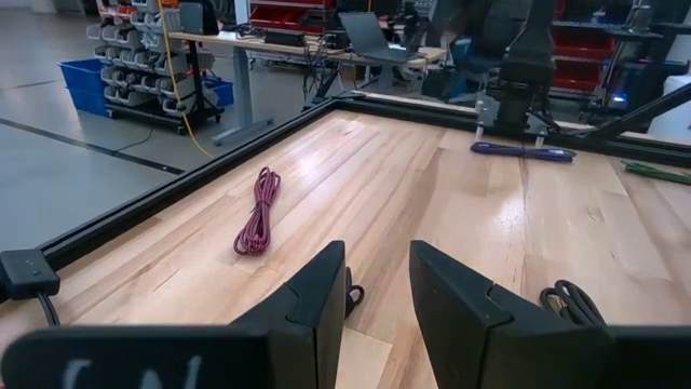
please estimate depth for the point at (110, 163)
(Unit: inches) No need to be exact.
Its depth is about 98 inches.
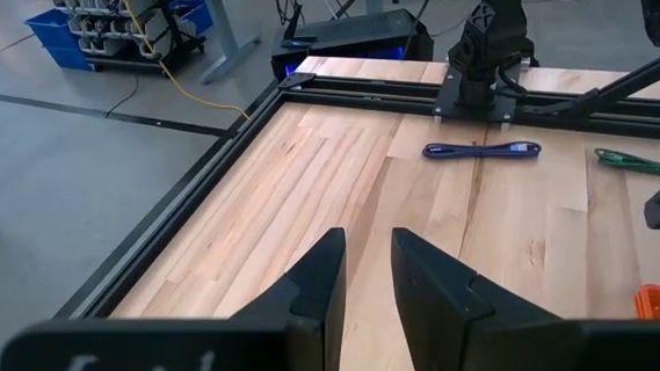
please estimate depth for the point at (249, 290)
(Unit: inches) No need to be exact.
Its depth is about 18 inches.
